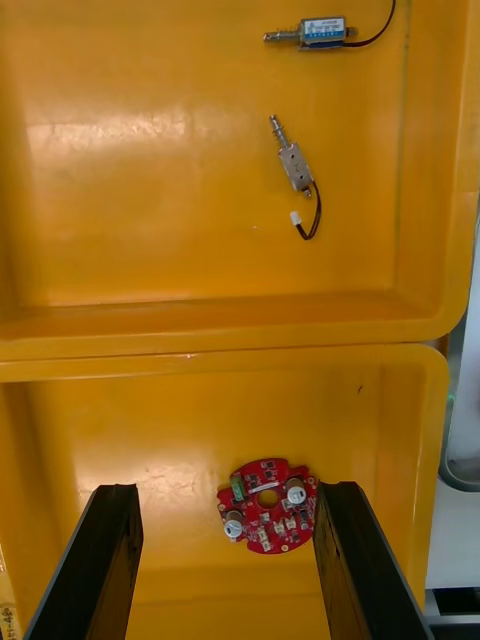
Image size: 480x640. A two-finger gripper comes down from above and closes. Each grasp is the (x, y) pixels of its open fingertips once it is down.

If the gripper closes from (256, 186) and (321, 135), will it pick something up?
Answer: Yes

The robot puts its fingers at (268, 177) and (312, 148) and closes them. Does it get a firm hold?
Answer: Yes

